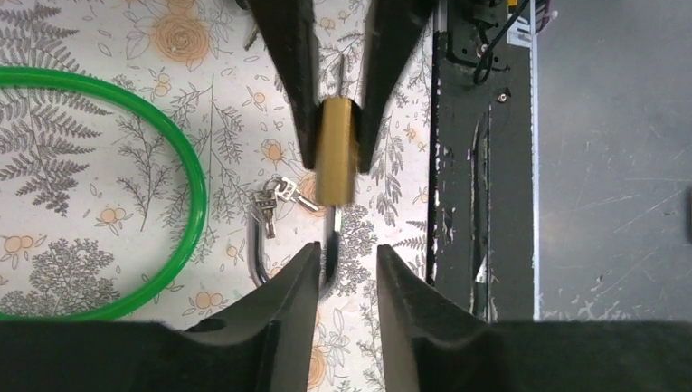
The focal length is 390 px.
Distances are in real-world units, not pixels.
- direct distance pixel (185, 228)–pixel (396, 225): 18.2 cm
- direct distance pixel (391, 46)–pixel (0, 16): 31.9 cm
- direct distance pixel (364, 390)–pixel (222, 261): 16.7 cm
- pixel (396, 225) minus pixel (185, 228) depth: 6.3 cm
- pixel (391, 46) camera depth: 12.2 cm
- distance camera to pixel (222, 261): 31.3 cm
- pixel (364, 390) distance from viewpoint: 33.7 cm
